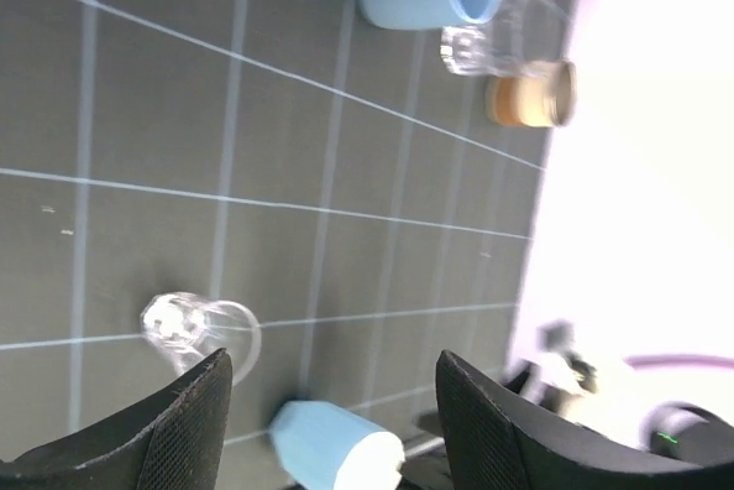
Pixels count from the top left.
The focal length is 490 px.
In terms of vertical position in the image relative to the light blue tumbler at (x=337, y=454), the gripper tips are further up.
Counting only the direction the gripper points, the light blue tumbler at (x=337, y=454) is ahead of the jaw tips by 7.5 centimeters.
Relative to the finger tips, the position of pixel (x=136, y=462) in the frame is lower.
